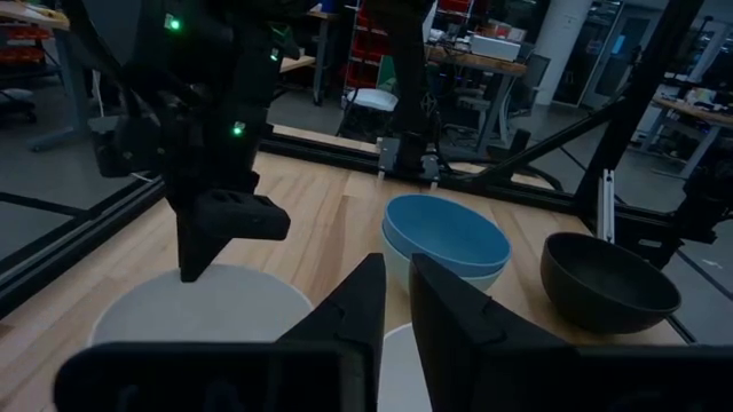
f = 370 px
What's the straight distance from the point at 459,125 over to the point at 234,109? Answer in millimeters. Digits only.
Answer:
2984
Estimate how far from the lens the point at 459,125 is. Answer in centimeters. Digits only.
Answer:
305.7
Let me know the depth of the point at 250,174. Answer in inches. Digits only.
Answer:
11.5
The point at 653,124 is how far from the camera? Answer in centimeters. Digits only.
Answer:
509.9
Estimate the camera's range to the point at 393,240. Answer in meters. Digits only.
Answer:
0.405
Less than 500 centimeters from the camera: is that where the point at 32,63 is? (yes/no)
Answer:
yes
